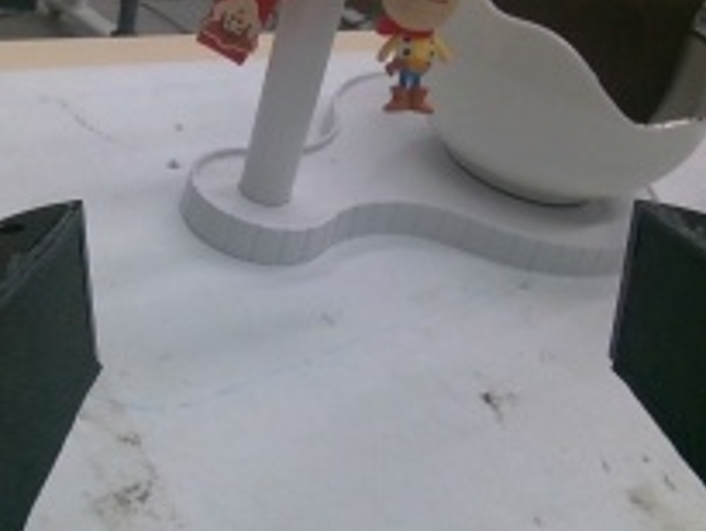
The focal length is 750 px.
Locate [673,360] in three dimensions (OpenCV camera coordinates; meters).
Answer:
(0.040, 0.012, 0.097)

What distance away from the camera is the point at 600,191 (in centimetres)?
32.0

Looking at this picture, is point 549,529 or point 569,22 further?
point 569,22

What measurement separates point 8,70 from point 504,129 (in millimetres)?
225

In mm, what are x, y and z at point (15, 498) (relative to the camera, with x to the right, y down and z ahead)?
(-35, 24, 75)

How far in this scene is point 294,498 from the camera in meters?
0.193

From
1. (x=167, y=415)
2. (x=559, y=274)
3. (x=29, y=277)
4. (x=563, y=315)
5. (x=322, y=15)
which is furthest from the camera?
(x=559, y=274)

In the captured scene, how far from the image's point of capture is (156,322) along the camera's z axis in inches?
9.03

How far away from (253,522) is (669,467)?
0.142 meters

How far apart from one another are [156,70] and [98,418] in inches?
9.32

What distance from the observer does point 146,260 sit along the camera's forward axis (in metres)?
0.252

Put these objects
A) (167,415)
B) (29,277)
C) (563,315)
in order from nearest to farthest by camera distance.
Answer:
(29,277)
(167,415)
(563,315)

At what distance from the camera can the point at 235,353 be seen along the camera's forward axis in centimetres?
22.9

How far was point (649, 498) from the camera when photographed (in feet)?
0.769

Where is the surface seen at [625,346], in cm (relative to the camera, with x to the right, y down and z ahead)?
(3.8, 1.1, 11.0)

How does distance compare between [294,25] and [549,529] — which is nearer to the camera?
[549,529]

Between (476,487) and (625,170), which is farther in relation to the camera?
(625,170)

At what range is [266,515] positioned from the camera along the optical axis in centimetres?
18.7

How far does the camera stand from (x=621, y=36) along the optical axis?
321 mm

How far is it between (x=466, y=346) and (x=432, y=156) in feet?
0.374

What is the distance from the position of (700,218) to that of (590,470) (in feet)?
0.508

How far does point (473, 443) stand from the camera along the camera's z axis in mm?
231

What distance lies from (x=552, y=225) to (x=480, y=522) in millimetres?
161
